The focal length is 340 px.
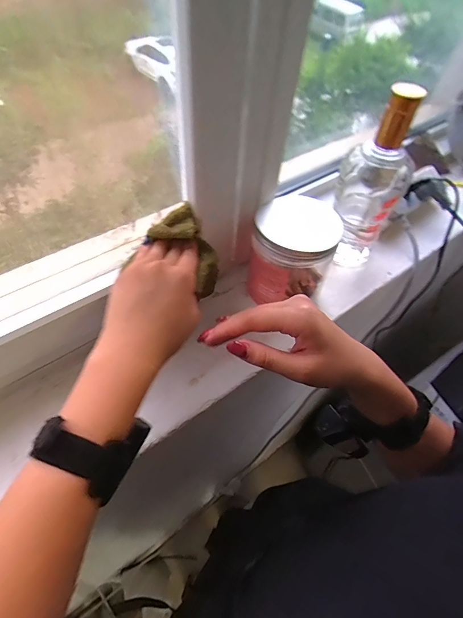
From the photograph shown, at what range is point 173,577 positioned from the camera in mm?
1079

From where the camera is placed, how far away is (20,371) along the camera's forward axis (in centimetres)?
35.7

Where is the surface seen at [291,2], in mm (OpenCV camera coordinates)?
(43, -219, 243)

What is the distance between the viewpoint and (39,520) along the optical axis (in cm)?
19.5

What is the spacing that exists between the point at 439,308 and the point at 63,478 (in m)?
0.902

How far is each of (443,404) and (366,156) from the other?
542 mm

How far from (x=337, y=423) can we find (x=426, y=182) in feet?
1.234

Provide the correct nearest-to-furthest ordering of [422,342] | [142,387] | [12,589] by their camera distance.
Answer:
1. [12,589]
2. [142,387]
3. [422,342]

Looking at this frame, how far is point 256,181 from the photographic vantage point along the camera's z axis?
0.356 metres

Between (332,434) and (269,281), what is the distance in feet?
0.563

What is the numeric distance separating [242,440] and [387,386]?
685 mm

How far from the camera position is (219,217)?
1.131ft

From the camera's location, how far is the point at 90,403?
9.34 inches

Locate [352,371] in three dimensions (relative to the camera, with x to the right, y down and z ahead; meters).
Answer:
(0.099, 0.051, 0.276)

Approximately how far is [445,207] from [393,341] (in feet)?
1.888

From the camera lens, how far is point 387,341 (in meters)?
1.017

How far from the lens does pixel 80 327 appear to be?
14.74 inches

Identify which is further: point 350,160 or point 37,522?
point 350,160

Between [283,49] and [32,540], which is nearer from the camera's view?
[32,540]

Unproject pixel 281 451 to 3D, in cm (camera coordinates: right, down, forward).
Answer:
(16.6, 47.5, 113.2)

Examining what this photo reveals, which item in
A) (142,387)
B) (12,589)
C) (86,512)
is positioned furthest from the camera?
(142,387)

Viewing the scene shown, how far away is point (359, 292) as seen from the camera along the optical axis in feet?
1.525

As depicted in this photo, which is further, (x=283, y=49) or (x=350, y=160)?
(x=350, y=160)
